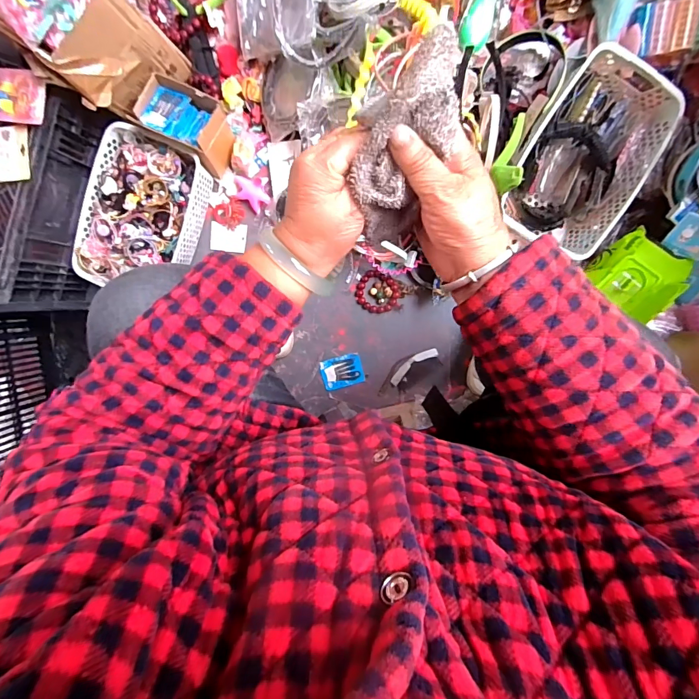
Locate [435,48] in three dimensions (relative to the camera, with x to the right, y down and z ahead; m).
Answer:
(0.051, -0.179, 0.229)

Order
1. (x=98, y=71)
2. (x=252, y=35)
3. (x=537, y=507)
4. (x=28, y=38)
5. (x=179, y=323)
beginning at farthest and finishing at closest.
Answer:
(x=252, y=35) > (x=98, y=71) > (x=28, y=38) > (x=179, y=323) > (x=537, y=507)

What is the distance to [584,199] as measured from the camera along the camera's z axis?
0.70 metres

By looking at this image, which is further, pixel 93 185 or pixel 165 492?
pixel 93 185

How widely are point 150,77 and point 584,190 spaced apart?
0.79 meters

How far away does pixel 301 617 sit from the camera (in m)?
0.16

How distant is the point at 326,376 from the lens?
32.51 inches

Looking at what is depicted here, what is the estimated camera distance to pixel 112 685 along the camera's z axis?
136 mm

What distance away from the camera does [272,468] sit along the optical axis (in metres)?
0.26

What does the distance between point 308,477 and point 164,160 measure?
0.70m

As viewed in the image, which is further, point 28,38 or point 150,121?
point 150,121

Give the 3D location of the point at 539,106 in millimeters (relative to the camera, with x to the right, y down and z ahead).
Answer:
(314, -401, 637)

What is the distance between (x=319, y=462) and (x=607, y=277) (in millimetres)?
595

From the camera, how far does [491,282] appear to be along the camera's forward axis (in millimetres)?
261

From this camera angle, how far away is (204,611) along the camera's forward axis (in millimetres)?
177

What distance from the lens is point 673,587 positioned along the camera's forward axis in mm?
174

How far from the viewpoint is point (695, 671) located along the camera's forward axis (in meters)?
0.15

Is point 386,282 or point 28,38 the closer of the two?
point 28,38

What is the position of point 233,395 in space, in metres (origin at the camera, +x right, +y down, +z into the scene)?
(-0.094, 0.037, 0.311)

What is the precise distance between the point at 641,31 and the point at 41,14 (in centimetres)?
90.5

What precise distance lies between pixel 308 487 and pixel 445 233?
0.619 ft

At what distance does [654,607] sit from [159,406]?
1.000ft

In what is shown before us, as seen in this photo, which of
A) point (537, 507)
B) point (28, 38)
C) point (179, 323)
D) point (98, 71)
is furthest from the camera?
point (98, 71)
